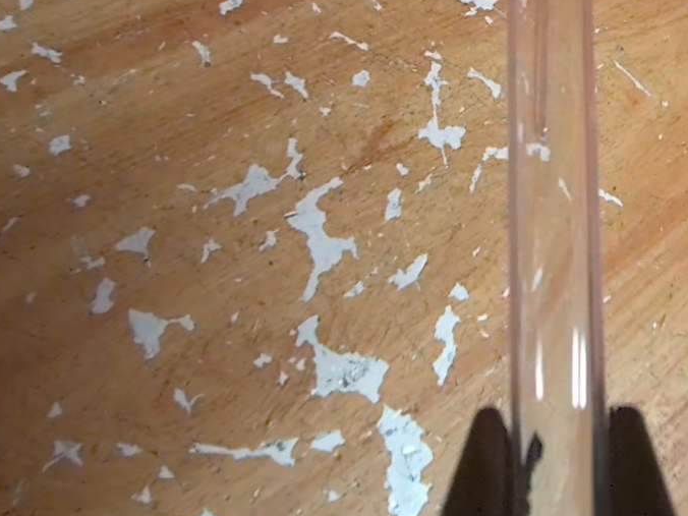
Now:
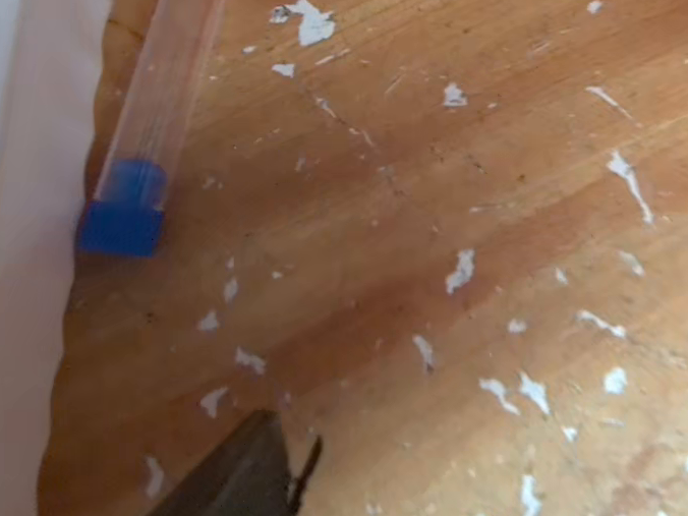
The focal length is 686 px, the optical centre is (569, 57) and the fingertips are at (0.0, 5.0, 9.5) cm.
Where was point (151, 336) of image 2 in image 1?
out of view
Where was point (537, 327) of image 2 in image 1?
[297, 40]
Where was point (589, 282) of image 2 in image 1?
[340, 13]
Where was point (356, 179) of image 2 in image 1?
out of view
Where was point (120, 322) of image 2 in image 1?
out of view
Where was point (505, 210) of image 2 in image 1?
out of view
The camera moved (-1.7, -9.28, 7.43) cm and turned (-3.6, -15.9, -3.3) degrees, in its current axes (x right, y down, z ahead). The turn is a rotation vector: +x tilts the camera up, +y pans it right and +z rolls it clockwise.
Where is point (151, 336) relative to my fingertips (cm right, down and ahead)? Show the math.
Match in image 1: out of view, so can't triangulate
Depth ~ 16.5 cm
Right of the camera ~ -10.1 cm
Down from the camera ~ 6.3 cm
Offset = (right, down, depth) - fingertips = (-10.1, 6.3, 16.5) - (0.0, 5.0, 9.5) = (-10.1, 1.3, 7.0) cm
Between the fingers? no
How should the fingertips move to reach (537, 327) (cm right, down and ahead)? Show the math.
Match in image 1: (297, 40)
Lens distortion: small
With the camera's turn undone = (297, 40) rotated by (3.6, 15.9, 3.3) degrees = (502, -10)
Disparity in y = -10 - 327 = -337 px
Pixels from centre = -10 - 57 = -67 px
Depth = (focal length * move down - pixels from centre * move ahead) / disparity = (686 * (-9.28) - (-67) * 7.43) / (-337) = (-6366.08 - (-497.81)) / (-337) = -5868.27 / (-337) = 17.4 cm
Right of the camera ~ -0.8 cm
Down from the camera ~ 6.4 cm
Offset = (right, down, depth) - fingertips = (-0.8, 6.4, 17.4) - (0.0, 5.0, 9.5) = (-0.8, 1.4, 7.9) cm
Between the fingers? no
